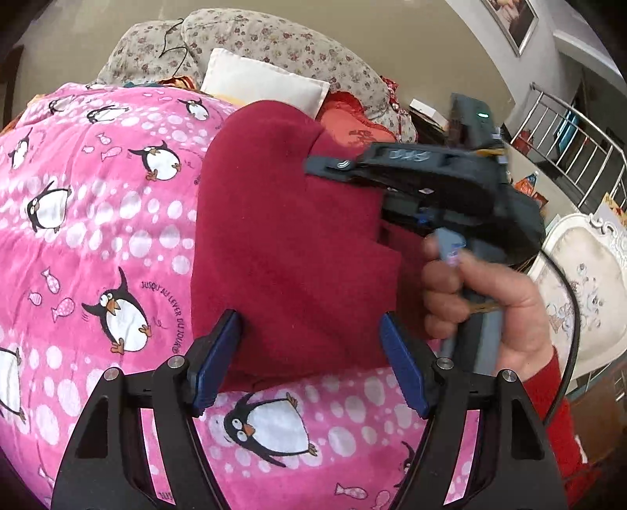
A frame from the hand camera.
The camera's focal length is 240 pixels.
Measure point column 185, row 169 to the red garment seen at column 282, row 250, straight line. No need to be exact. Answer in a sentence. The distance of point column 185, row 169 from the red garment seen at column 282, row 250 is about 5 inches.
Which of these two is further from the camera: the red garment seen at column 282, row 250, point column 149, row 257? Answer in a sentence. From the camera's viewpoint, the farther of the red garment seen at column 282, row 250 and point column 149, row 257 is point column 149, row 257.
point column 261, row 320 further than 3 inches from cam yes
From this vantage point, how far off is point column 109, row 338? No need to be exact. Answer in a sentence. The camera is separated from point column 109, row 338 by 4 inches.
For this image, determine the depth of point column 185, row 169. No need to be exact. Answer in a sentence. In camera coordinates, point column 185, row 169 has a depth of 7 inches.
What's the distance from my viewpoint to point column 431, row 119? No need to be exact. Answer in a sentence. Point column 431, row 119 is at a depth of 43 inches.
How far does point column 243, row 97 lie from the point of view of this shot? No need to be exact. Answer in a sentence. Point column 243, row 97 sits 22 inches from the camera.
